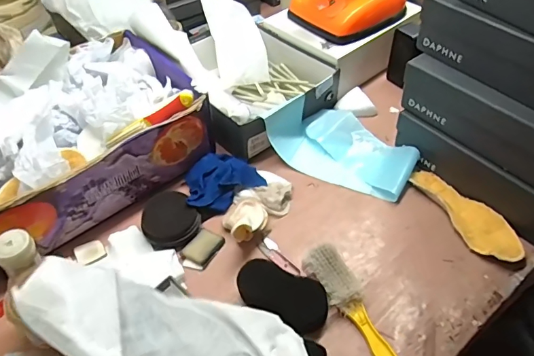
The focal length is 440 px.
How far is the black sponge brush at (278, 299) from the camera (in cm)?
61.1
